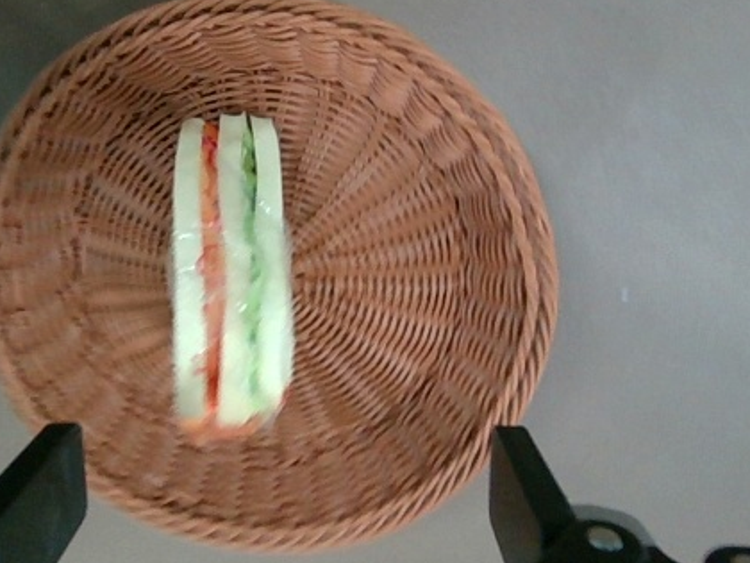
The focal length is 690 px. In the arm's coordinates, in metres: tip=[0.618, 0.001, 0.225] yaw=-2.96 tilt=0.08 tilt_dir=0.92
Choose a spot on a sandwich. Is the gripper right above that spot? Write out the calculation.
Sandwich: pixel (229, 274)
Going straight down, the gripper lands at: (341, 225)
Error right in the image ≈ -0.044 m
Error up in the image ≈ -0.004 m
Image right, in the arm's axes = (cos(yaw), sin(yaw)) = (cos(-2.96), sin(-2.96)) = (-0.984, -0.181)
Image up, in the arm's axes = (-sin(yaw), cos(yaw)) = (0.181, -0.984)
Move = error right × image right + error up × image up = -0.044 × (-0.984, -0.181) + (-0.004) × (0.181, -0.984) = (0.043, 0.012) m
Target = tip + move = (0.618, 0.001) + (0.043, 0.012) = (0.661, 0.013) m
Distance to move = √(0.043² + 0.012²) = 0.045 m
Lined up (within 0.02 m)? 0.045 ≥ 0.02, so no
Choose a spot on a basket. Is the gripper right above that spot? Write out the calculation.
Basket: pixel (431, 242)
Going straight down, the gripper lands at: (341, 225)
Error right in the image ≈ 0.048 m
Error up in the image ≈ -0.011 m
Image right, in the arm's axes = (cos(yaw), sin(yaw)) = (cos(-2.96), sin(-2.96)) = (-0.984, -0.181)
Image up, in the arm's axes = (-sin(yaw), cos(yaw)) = (0.181, -0.984)
Move = error right × image right + error up × image up = 0.048 × (-0.984, -0.181) + (-0.011) × (0.181, -0.984) = (-0.049, 0.002) m
Target = tip + move = (0.618, 0.001) + (-0.049, 0.002) = (0.569, 0.003) m
Distance to move = √((-0.049)² + 0.002²) = 0.049 m
Lined up (within 0.02 m)? 0.049 ≥ 0.02, so no
